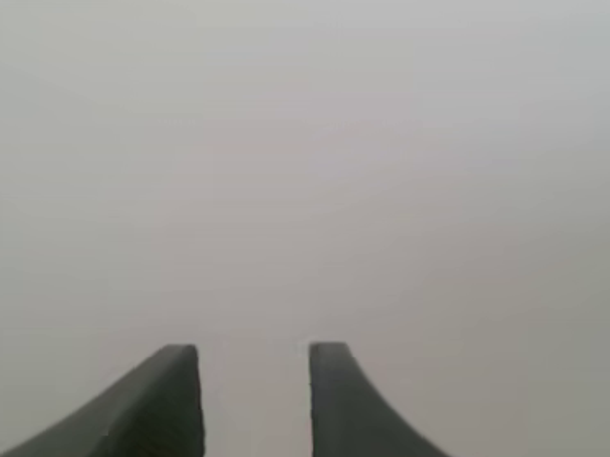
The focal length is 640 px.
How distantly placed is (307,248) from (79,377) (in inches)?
8.31

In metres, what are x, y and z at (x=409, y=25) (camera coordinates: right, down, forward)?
(0.073, -0.143, 0.443)

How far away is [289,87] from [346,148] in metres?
0.06

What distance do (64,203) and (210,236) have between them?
11.2 cm

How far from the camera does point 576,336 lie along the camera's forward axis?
474mm

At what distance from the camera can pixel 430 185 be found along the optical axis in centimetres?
46.2

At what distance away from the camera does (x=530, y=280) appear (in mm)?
469

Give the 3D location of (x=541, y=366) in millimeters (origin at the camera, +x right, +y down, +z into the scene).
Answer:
(181, 105, 480)

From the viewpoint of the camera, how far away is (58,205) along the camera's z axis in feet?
1.59

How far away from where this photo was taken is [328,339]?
491 mm

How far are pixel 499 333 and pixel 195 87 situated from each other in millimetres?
290

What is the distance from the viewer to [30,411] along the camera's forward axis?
1.708 feet

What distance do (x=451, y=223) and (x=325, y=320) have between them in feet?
0.39

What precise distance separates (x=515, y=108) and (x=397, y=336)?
7.46 inches

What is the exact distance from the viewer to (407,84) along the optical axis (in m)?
0.45

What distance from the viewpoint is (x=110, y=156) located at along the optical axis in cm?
47.5

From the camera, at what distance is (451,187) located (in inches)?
18.14

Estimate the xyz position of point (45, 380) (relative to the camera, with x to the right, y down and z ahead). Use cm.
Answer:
(-20.7, 12.1, 51.5)
